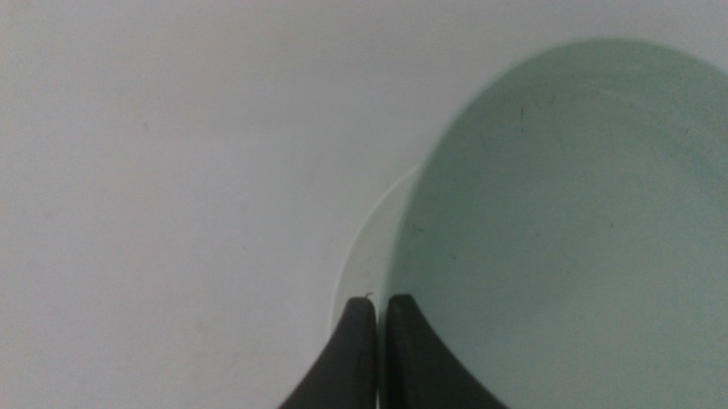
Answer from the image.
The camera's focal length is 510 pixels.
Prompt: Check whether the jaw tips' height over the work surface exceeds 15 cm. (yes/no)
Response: no

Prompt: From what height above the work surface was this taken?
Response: It's 22.2 cm up.

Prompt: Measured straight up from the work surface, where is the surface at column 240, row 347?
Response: Its height is 0.0 cm.

